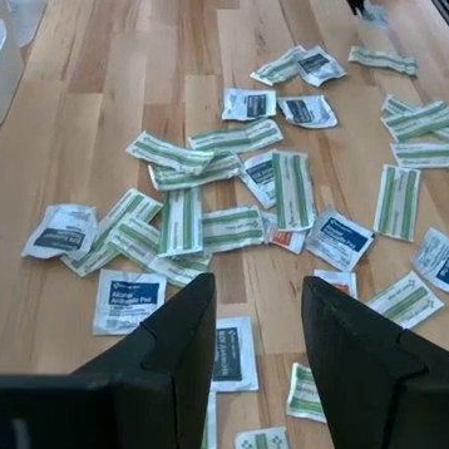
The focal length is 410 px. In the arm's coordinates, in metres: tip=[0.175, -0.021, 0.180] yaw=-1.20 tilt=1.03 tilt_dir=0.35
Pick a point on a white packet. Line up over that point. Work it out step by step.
White packet: pixel (448, 265)
Where the gripper would land: (235, 442)
Error right in the picture ≈ 0.175 m
Error up in the picture ≈ 0.130 m
Picture right, in the arm's axes = (cos(yaw), sin(yaw)) = (cos(-1.20), sin(-1.20)) = (0.362, -0.932)
Picture up, in the arm's axes = (-sin(yaw), cos(yaw)) = (0.932, 0.362)
Move = error right × picture right + error up × picture up = 0.175 × (0.362, -0.932) + 0.130 × (0.932, 0.362) = (0.185, -0.116) m
Target = tip + move = (0.175, -0.021) + (0.185, -0.116) = (0.360, -0.137) m
Distance to move = √(0.185² + (-0.116)²) = 0.218 m
Already lined up (within 0.02 m)? 0.218 ≥ 0.02, so no
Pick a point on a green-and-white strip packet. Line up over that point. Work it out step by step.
Green-and-white strip packet: pixel (398, 195)
Where the gripper would land: (235, 442)
Error right in the picture ≈ 0.150 m
Error up in the picture ≈ 0.204 m
Picture right, in the arm's axes = (cos(yaw), sin(yaw)) = (cos(-1.20), sin(-1.20)) = (0.362, -0.932)
Picture up, in the arm's axes = (-sin(yaw), cos(yaw)) = (0.932, 0.362)
Move = error right × picture right + error up × picture up = 0.150 × (0.362, -0.932) + 0.204 × (0.932, 0.362) = (0.244, -0.066) m
Target = tip + move = (0.175, -0.021) + (0.244, -0.066) = (0.419, -0.087) m
Distance to move = √(0.244² + (-0.066)²) = 0.253 m
Already lined up (within 0.02 m)? 0.253 ≥ 0.02, so no
